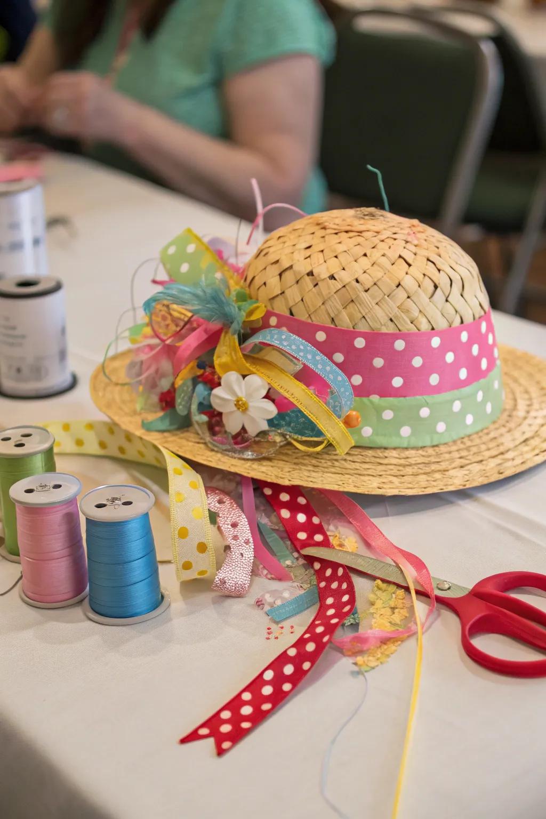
nearer item, the woven straw hat crown located at [368, 273] vs the red polka dot ribbon located at [303, 646]: The red polka dot ribbon
distance the red polka dot ribbon located at [303, 646] to the blue polka dot ribbon located at [313, 363]: 21.3 cm
the ribbon bow located at [260, 360] z distance from camera: 97.0 cm
point [243, 559] observed depth: 89.8 cm
